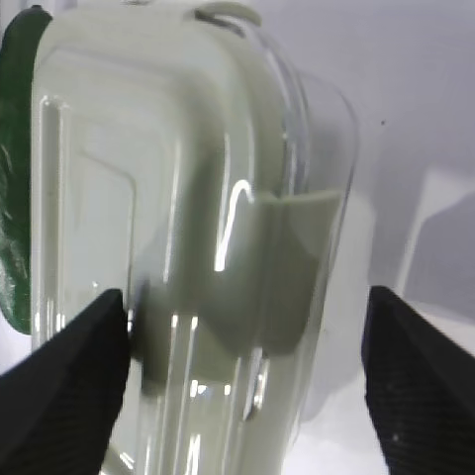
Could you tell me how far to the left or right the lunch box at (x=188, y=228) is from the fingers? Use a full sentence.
Lining my fingers up with the lunch box at (x=188, y=228) takes a sideways move of 11 mm left.

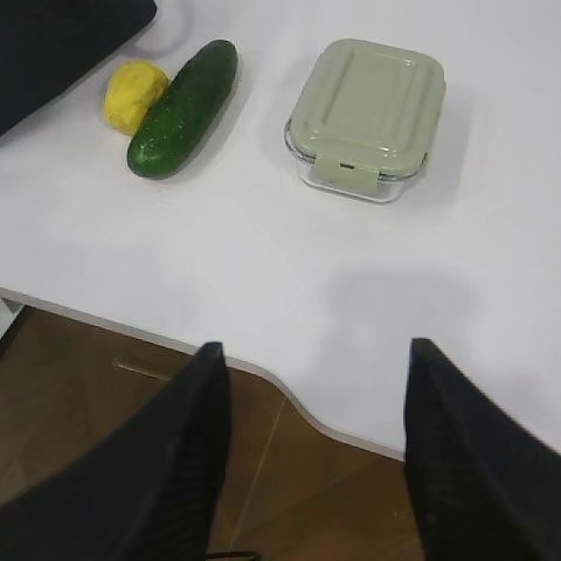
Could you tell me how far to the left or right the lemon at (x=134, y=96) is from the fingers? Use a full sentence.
Lining my fingers up with the lemon at (x=134, y=96) takes a sideways move of 135 mm left.

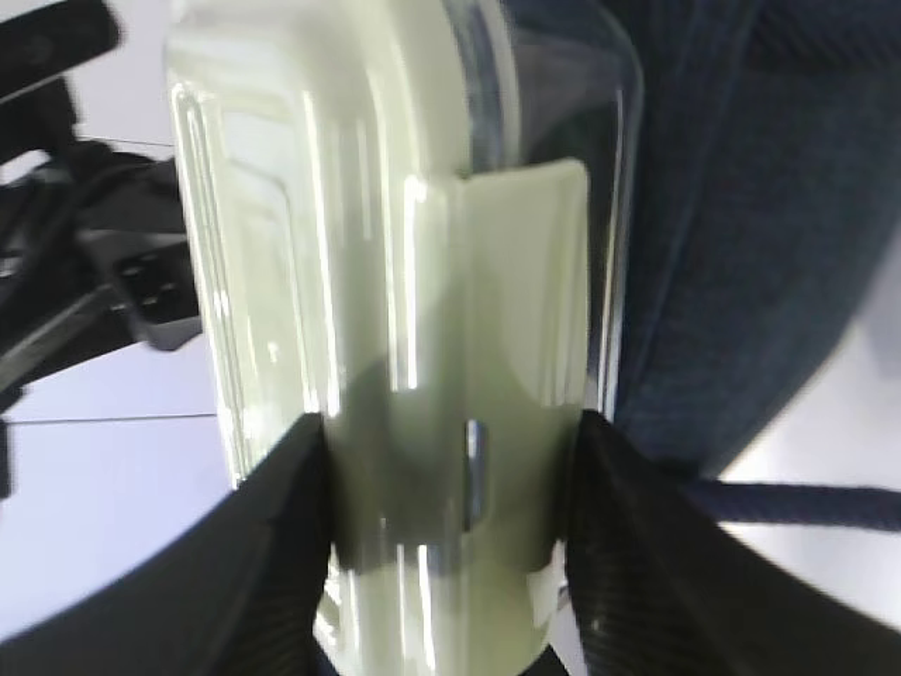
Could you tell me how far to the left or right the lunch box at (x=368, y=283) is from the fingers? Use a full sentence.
Lining my fingers up with the lunch box at (x=368, y=283) takes a sideways move of 11 mm left.

